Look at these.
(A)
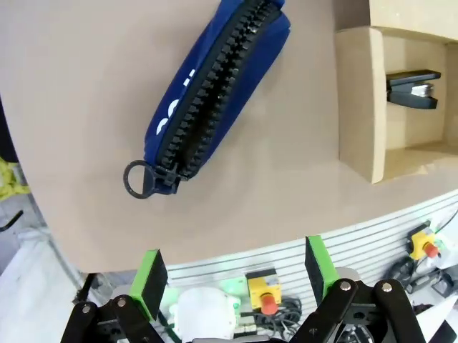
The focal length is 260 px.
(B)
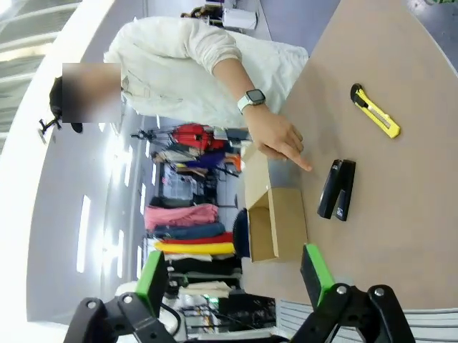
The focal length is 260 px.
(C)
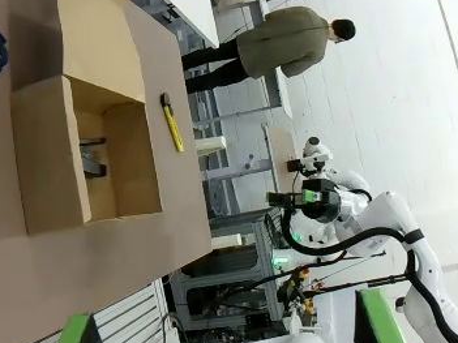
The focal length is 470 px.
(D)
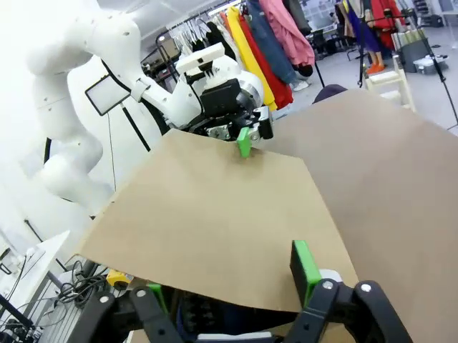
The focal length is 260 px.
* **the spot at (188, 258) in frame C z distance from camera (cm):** 104
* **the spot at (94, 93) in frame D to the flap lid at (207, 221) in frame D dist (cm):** 88
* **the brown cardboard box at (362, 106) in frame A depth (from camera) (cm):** 26
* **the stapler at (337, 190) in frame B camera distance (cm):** 46
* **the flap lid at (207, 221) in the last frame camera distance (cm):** 18
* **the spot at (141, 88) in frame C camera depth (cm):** 75
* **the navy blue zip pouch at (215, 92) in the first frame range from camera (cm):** 21
